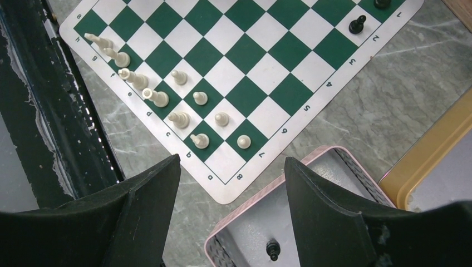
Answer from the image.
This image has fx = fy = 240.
**Question:** Which side should I shove the black pawn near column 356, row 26 from, right or left, so it slides out of the frame across the more distant side edge?
**Answer:** right

**Question:** If a tool sits on the right side of the black pawn in the camera's view and pushes it sideways, will the black pawn move away from the gripper?
**Answer:** no

